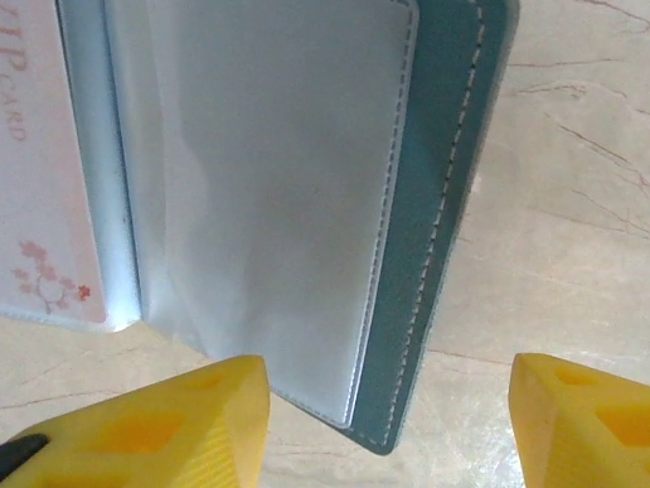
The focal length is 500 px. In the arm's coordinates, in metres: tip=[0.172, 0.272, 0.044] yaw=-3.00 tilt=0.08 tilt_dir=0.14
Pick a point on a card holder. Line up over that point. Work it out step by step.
Card holder: at (282, 91)
Spot straight below the gripper: (390, 353)
Error right in the picture ≈ -0.018 m
Error up in the picture ≈ 0.051 m
Picture right, in the arm's axes = (cos(yaw), sin(yaw)) = (cos(-3.00), sin(-3.00)) = (-0.990, -0.141)
Picture up, in the arm's axes = (-sin(yaw), cos(yaw)) = (0.141, -0.990)
Move = error right × picture right + error up × picture up = -0.018 × (-0.990, -0.141) + 0.051 × (0.141, -0.990) = (0.025, -0.048) m
Goal = tip + move = (0.172, 0.272) + (0.025, -0.048) = (0.197, 0.224) m
Length of the move = √(0.025² + (-0.048)²) = 0.054 m
Lined up to begin with (within 0.02 m)? 0.054 ≥ 0.02, so no
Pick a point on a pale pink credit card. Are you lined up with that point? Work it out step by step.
Pale pink credit card: at (39, 260)
Spot straight below the gripper: (390, 353)
Error right in the picture ≈ -0.084 m
Error up in the picture ≈ 0.009 m
Picture right, in the arm's axes = (cos(yaw), sin(yaw)) = (cos(-3.00), sin(-3.00)) = (-0.990, -0.141)
Picture up, in the arm's axes = (-sin(yaw), cos(yaw)) = (0.141, -0.990)
Move = error right × picture right + error up × picture up = -0.084 × (-0.990, -0.141) + 0.009 × (0.141, -0.990) = (0.084, 0.003) m
Goal = tip + move = (0.172, 0.272) + (0.084, 0.003) = (0.256, 0.275) m
Length of the move = √(0.084² + 0.003²) = 0.084 m
Lined up (within 0.02 m)? 0.084 ≥ 0.02, so no
